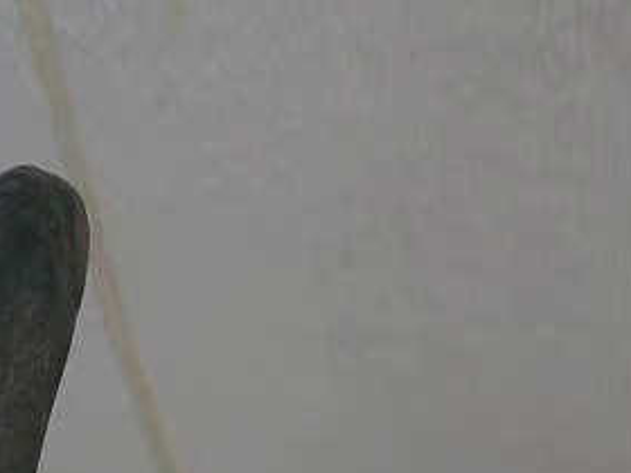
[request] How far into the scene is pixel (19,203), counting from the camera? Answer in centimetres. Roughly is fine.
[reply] 9 cm
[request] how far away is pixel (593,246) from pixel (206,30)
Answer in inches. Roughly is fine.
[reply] 5 in
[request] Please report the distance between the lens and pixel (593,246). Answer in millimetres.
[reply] 243 mm
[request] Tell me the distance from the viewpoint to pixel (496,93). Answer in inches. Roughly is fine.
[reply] 9 in
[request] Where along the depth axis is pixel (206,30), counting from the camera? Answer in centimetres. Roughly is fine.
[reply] 23 cm
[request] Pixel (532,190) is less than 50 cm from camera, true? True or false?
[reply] true
